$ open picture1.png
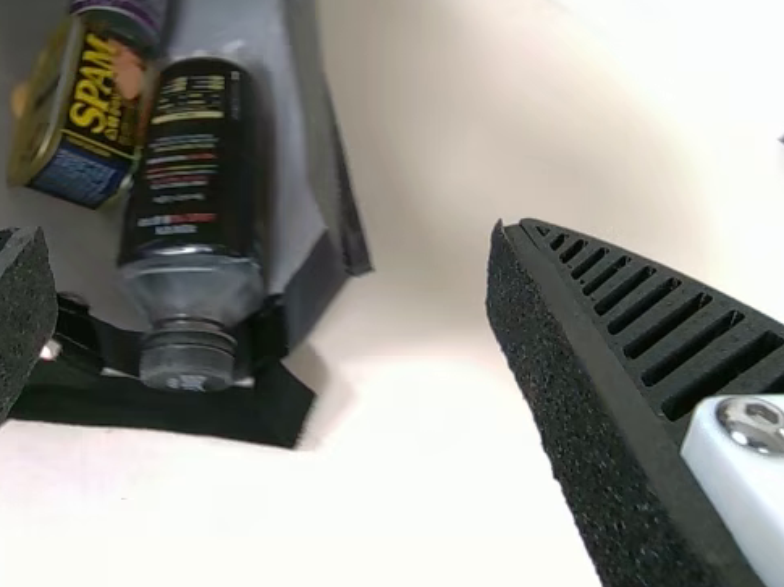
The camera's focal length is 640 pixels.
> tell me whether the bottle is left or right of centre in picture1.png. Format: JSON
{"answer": "left"}
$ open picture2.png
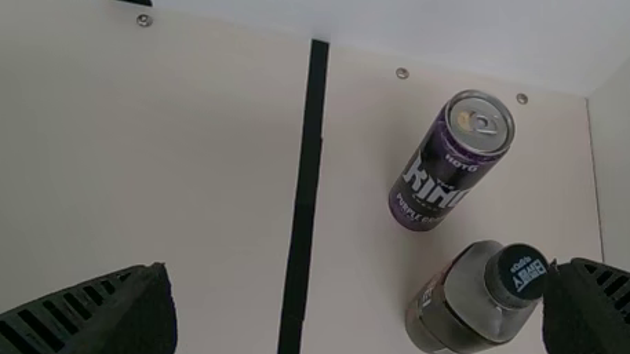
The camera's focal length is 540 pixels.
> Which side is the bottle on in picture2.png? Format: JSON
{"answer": "right"}
